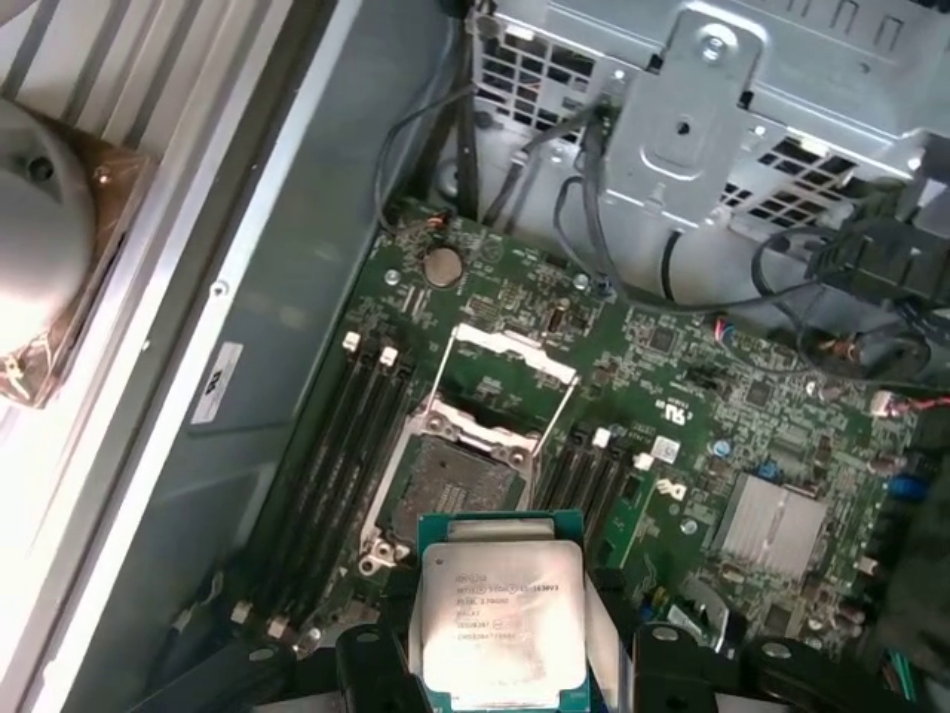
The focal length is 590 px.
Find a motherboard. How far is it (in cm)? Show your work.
Location: (490, 379)
Edge pixels: (311, 397), (849, 589)
Span in pixels = √((849 − 311)² + (589 − 397)²) = 571 px
Real span ≈ 30.1 cm
Distance from the camera = focal length × real span ÷ span in pixels = 590 × 30.1 ÷ 571 = 31.1 cm
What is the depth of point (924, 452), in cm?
30.3
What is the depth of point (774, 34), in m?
0.237
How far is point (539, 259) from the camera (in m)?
0.316
